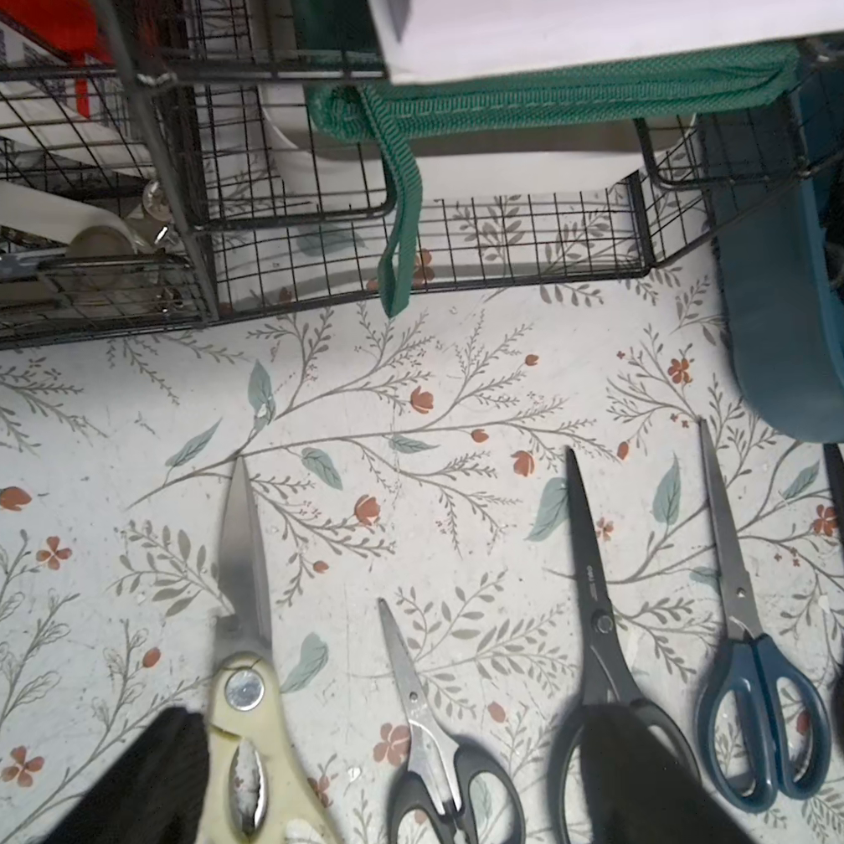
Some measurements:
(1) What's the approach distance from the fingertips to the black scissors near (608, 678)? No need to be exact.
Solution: 118mm
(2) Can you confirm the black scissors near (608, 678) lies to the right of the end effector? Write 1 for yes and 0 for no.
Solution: 1
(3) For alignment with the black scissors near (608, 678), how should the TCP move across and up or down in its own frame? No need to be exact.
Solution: right: 102mm, down: 131mm
